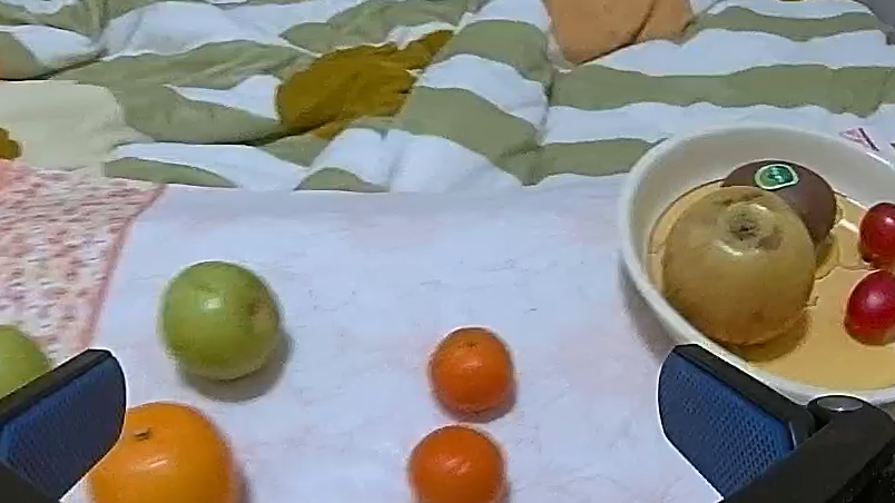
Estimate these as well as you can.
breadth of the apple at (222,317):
5.3 cm.
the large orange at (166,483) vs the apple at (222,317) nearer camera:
The large orange.
